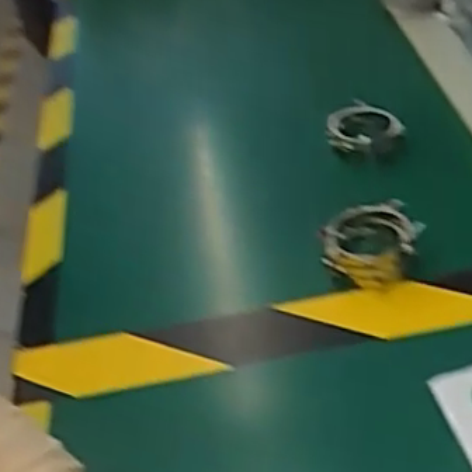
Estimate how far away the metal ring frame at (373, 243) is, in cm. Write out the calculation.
Edge pixels: (320, 232), (423, 231)
Physical size ≈ 5.8 cm
Size in pixels = √((423 - 320)² + (232 - 231)²) = 103 px
Focal length ≈ 860 px
Depth = focal length · physical size / size in pixels = 860 · 5.8 / 103 = 48.4 cm
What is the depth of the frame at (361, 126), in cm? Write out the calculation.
Edge pixels: (325, 127), (405, 127)
Physical size ≈ 5.5 cm
Size in pixels = 405 - 325 = 80 px
Depth = focal length · physical size / size in pixels = 860 · 5.5 / 80 = 59.1 cm
